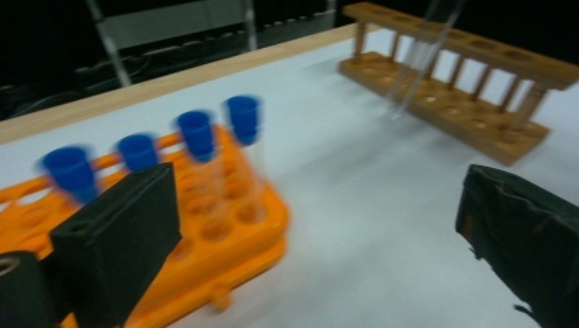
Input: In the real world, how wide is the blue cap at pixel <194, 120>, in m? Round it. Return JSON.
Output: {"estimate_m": 0.01}
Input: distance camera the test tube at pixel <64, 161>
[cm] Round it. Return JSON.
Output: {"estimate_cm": 11}
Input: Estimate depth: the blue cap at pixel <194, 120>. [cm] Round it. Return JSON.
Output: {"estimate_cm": 12}
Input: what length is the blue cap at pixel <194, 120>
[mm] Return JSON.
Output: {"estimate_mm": 23}
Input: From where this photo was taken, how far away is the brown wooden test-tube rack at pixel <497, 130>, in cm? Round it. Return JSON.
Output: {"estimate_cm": 29}
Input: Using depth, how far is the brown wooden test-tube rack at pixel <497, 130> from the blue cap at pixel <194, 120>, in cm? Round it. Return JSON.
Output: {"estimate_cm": 29}
